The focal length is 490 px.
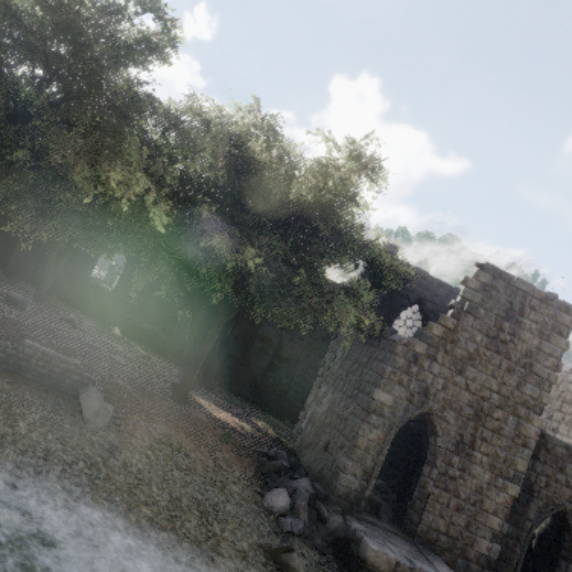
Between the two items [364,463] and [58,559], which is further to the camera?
[364,463]

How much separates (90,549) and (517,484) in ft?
48.0

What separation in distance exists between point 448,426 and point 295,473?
5502 millimetres

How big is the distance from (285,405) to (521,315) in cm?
1637

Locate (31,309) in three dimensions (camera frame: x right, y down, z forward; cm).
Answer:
(-1056, 92, 1952)

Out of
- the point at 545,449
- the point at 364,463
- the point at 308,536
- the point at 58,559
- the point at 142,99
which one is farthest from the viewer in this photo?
the point at 545,449

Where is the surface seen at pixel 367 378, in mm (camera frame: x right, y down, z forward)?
(2799, 3135, 18530)

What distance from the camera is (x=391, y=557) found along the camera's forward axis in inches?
603

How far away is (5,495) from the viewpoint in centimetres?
1008

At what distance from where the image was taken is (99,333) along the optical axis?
23.4m

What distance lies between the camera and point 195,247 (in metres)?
17.3

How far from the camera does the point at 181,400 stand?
18.8 metres

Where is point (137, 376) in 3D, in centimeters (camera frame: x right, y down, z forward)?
(-580, 337, 1901)

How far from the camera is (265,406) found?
31.1 metres

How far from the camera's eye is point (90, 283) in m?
28.1

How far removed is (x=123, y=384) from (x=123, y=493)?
5203mm

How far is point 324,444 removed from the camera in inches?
765

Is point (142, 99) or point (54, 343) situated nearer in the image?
point (142, 99)

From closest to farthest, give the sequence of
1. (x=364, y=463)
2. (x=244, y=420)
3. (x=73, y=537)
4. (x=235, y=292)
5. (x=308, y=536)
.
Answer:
(x=73, y=537), (x=308, y=536), (x=364, y=463), (x=235, y=292), (x=244, y=420)

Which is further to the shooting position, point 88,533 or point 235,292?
point 235,292

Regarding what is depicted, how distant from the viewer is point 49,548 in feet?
31.8

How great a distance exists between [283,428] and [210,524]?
1310cm

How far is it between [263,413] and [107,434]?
50.9 ft
